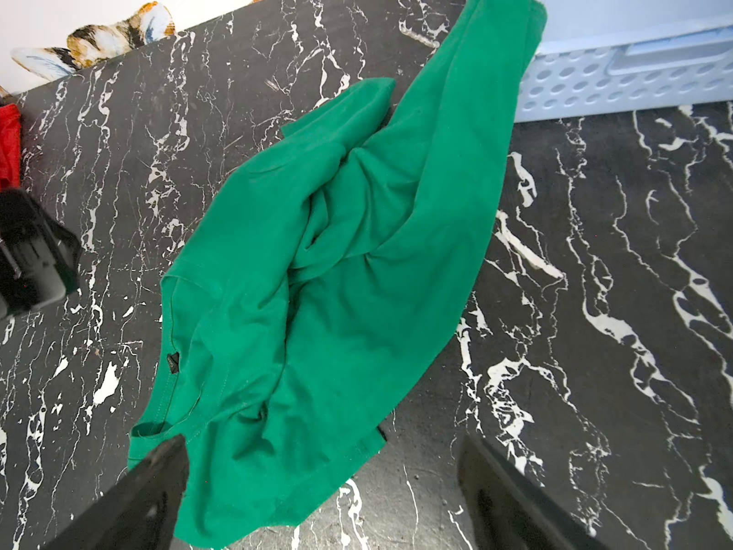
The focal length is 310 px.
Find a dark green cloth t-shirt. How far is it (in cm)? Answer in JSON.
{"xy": [320, 277], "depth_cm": 29.3}
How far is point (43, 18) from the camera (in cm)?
47.5
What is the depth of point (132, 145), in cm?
43.1
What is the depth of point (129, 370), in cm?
32.9
